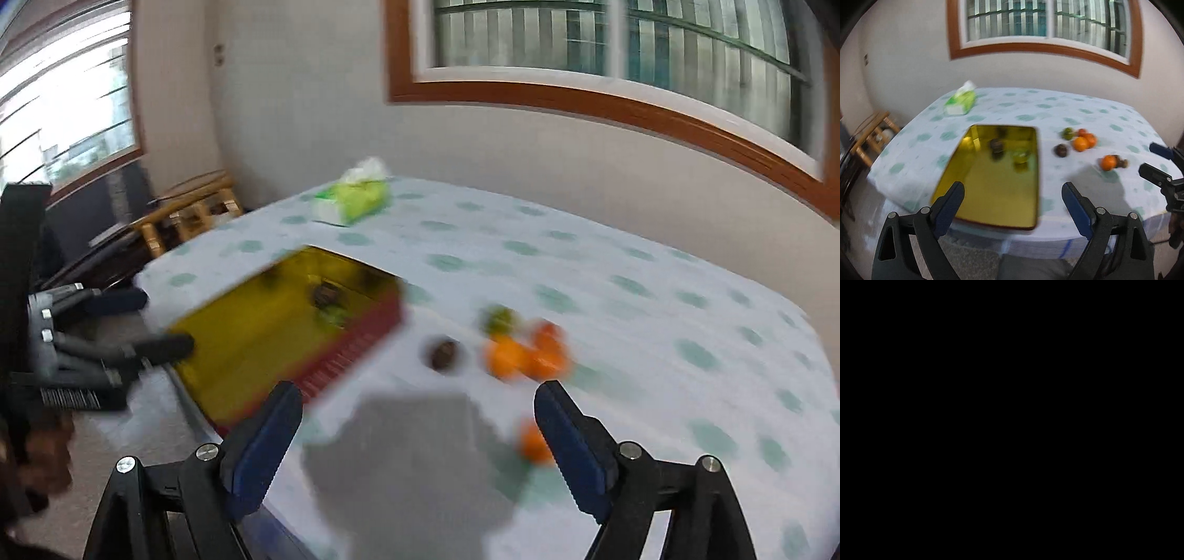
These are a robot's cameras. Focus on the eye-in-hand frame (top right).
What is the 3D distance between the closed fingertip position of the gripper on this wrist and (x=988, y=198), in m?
0.131

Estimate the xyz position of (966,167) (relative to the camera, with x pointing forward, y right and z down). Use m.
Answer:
(0.291, -0.107, 0.050)

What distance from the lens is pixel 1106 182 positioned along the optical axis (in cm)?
24.3

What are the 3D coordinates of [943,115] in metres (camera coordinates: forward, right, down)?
(0.499, -0.296, -0.131)

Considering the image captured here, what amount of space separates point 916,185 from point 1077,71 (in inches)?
40.70

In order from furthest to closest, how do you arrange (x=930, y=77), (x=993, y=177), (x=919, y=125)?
(x=930, y=77) > (x=919, y=125) > (x=993, y=177)

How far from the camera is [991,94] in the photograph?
25.45 inches

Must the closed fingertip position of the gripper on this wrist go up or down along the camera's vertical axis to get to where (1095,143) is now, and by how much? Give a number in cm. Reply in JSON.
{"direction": "up", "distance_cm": 4.0}

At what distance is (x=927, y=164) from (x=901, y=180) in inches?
3.62

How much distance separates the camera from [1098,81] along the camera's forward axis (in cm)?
73.1

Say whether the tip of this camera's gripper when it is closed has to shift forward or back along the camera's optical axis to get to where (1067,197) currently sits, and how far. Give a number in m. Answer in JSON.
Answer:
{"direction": "back", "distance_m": 0.036}

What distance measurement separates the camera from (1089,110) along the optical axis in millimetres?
511

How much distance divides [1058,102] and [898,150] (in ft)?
2.238

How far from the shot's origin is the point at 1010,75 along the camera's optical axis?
850mm

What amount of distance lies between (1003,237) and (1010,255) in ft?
0.113

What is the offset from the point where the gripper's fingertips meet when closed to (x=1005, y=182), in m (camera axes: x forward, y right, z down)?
(0.132, -0.015, 0.039)

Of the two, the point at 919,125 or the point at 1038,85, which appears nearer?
the point at 919,125

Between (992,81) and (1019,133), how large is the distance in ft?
2.413

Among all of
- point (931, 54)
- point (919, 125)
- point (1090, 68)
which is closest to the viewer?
point (919, 125)

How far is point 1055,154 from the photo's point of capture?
31.7 cm

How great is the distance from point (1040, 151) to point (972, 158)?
6.78 inches

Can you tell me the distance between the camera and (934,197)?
181mm

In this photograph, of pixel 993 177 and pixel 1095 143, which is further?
pixel 1095 143

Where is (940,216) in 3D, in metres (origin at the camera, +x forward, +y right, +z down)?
(0.064, -0.045, 0.044)

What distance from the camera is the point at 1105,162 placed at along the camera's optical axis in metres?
0.259

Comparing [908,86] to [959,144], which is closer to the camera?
[959,144]

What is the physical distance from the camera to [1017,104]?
53.6 centimetres
